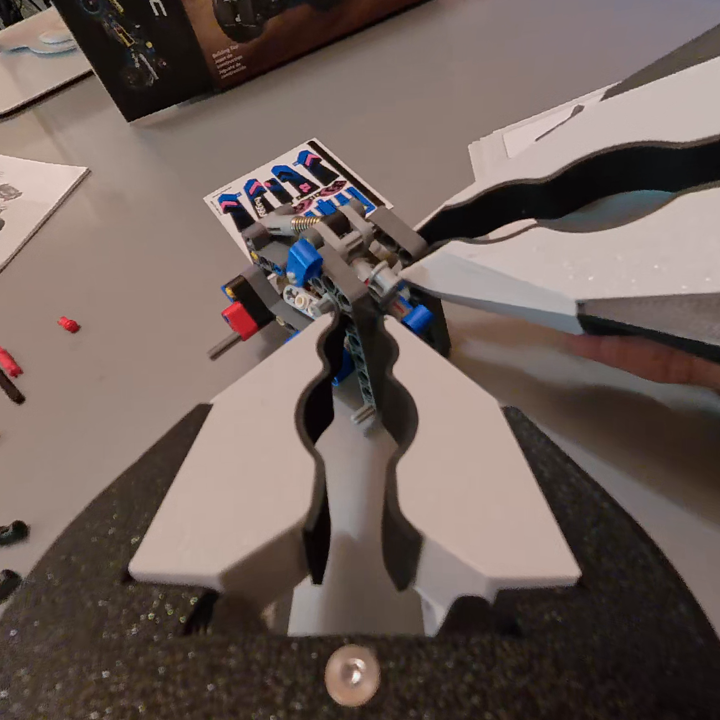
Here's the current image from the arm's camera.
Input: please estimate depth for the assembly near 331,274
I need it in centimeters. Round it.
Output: 14 cm
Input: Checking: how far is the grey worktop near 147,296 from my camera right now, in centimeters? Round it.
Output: 23 cm
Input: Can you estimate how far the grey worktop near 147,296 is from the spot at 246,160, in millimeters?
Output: 111 mm
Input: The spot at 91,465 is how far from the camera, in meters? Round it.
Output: 0.19 m
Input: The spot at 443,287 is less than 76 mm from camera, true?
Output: no
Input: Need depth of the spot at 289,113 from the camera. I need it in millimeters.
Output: 301 mm
